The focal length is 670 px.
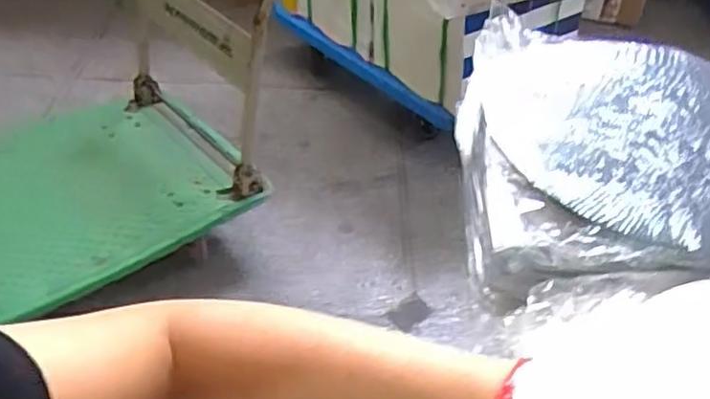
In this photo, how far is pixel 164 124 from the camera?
1804mm

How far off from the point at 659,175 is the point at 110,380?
0.426m

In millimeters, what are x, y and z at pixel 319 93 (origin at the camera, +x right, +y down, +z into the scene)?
(-116, -346, 2210)

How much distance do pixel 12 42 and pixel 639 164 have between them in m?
2.410

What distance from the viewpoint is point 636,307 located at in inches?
17.48

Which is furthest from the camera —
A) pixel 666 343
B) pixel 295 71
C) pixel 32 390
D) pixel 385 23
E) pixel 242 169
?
pixel 295 71

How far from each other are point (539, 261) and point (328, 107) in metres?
1.746

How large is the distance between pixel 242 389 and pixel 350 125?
69.87 inches

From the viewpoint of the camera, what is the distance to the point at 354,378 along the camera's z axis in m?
0.334

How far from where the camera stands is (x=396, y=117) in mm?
2110

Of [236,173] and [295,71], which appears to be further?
[295,71]

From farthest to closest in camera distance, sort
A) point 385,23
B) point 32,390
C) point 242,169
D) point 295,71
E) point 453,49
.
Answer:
point 295,71 > point 385,23 > point 453,49 > point 242,169 > point 32,390

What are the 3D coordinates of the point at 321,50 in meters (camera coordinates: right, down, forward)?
(-0.104, -0.476, 2.165)

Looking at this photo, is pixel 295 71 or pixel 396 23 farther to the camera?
pixel 295 71

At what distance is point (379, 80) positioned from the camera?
2.047m

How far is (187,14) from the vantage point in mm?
1567

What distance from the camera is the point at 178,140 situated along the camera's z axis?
1.761 metres

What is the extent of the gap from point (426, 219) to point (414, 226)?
0.115 ft

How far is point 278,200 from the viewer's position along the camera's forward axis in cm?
187.0

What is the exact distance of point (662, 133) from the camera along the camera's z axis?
568 millimetres

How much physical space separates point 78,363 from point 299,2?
1998 millimetres

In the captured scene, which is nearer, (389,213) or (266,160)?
(389,213)

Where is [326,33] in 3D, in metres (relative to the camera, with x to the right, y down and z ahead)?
(-0.090, -0.536, 2.187)
